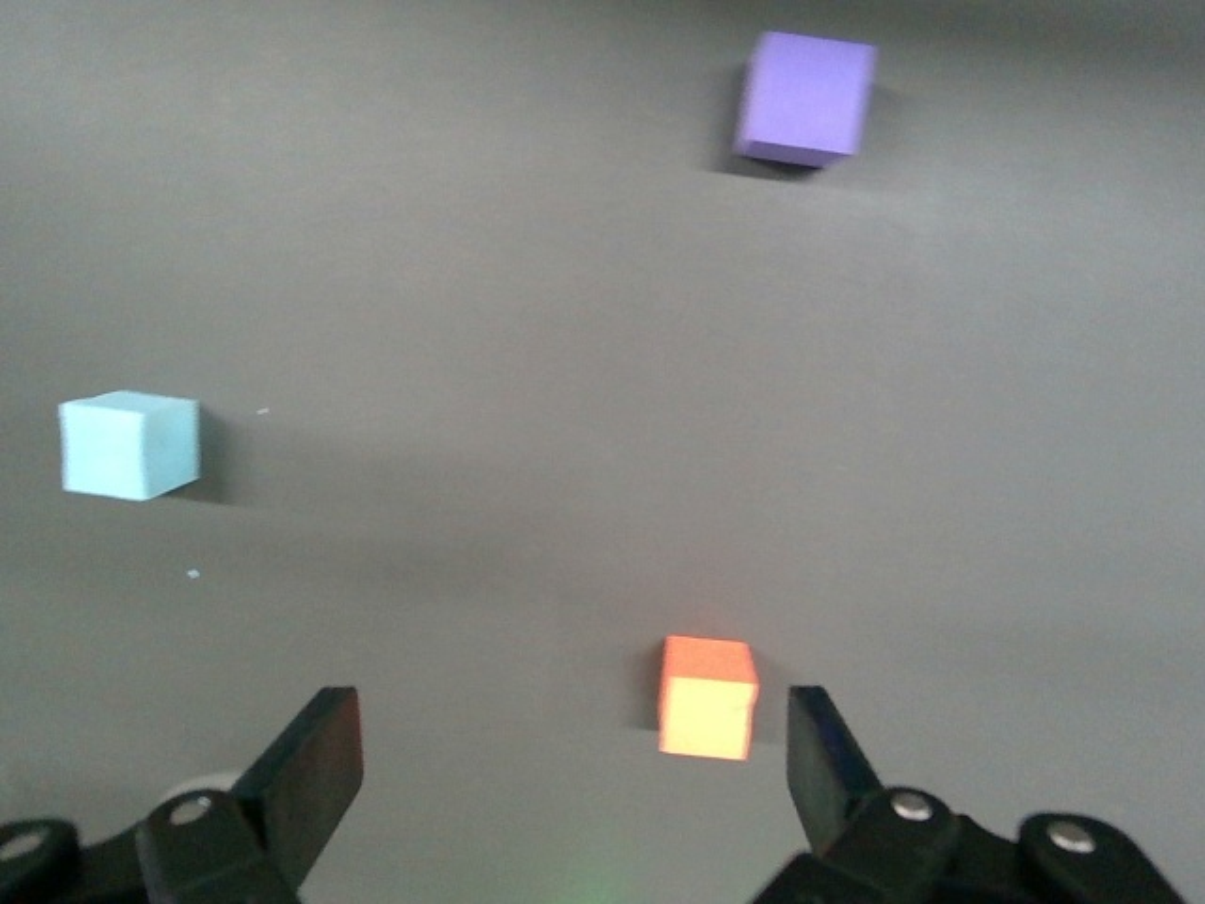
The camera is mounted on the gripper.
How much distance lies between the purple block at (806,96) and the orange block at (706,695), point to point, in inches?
Best guess: 15.7 in.
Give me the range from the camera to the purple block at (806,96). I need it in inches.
Around 16.8 in.
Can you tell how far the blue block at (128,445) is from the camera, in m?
It's 0.493 m away.
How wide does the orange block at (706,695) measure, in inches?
Roughly 2.8 in.
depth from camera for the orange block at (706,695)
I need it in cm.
52.1 cm from the camera.
